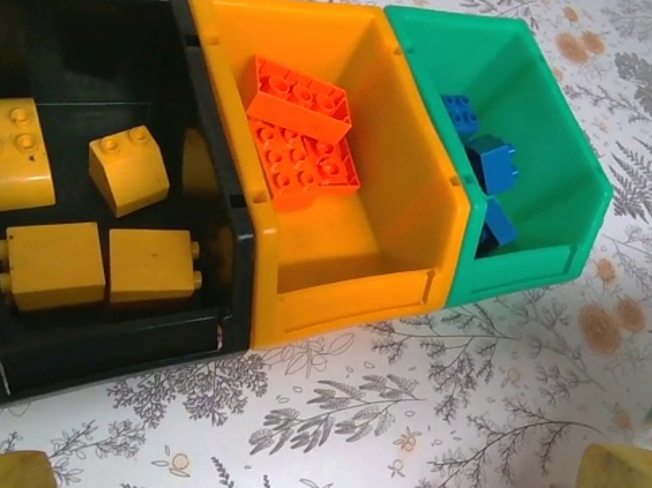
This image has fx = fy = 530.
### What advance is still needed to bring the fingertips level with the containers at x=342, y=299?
Still 171 millimetres.

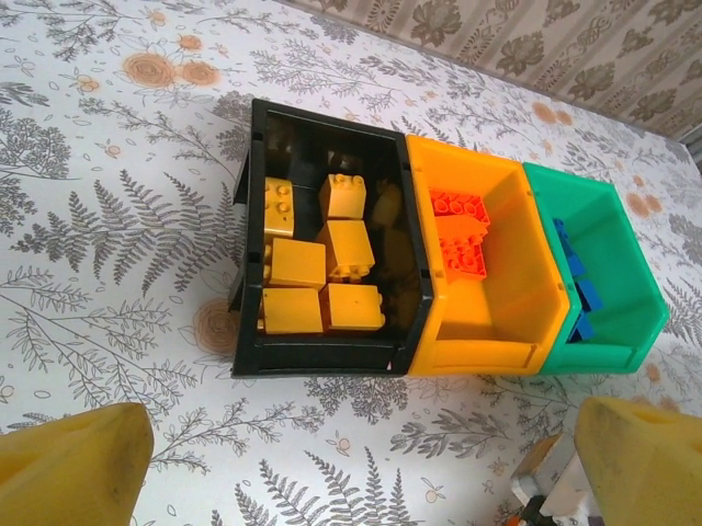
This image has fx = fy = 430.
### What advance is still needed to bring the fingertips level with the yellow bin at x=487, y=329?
Still 247 millimetres.

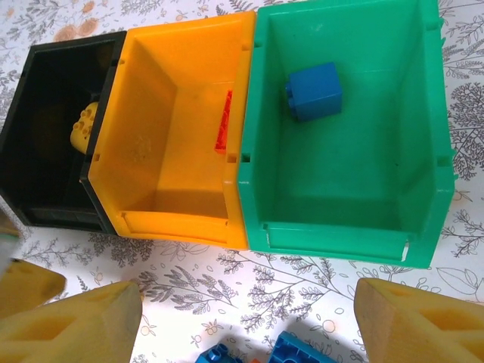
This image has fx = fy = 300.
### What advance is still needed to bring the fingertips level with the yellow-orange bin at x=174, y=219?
Still 130 millimetres.

